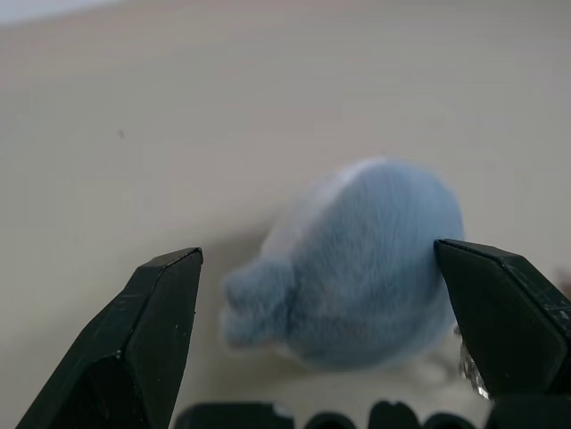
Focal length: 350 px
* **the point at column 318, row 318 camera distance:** 9 centimeters
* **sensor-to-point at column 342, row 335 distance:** 9 centimeters
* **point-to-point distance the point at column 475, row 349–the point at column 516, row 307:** 2 centimeters
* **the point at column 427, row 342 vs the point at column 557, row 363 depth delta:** 4 centimeters
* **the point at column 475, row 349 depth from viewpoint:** 8 centimeters
